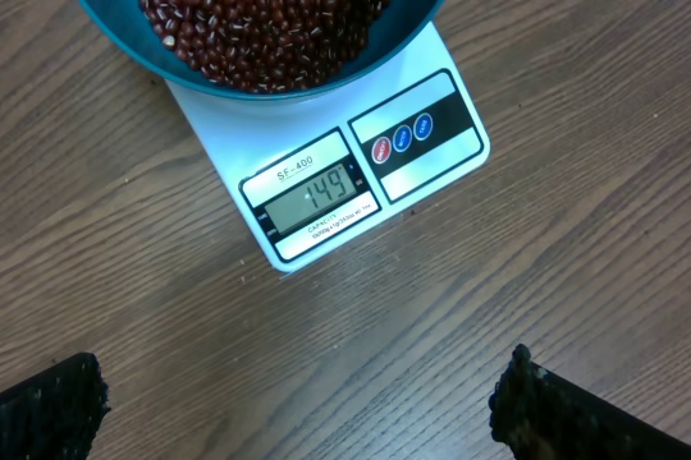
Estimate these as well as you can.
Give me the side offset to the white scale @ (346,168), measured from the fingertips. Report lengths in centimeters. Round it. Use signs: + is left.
-2
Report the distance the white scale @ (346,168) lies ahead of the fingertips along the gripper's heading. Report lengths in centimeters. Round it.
16
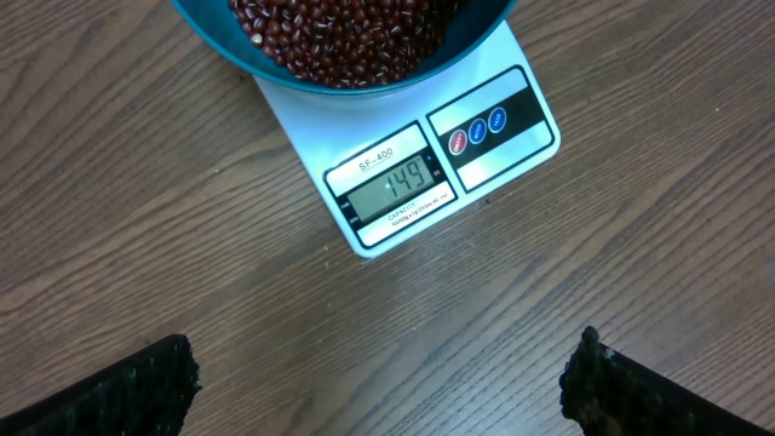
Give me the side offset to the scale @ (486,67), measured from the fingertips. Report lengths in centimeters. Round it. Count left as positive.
-6
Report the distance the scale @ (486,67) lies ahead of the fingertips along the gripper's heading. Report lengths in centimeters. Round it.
19
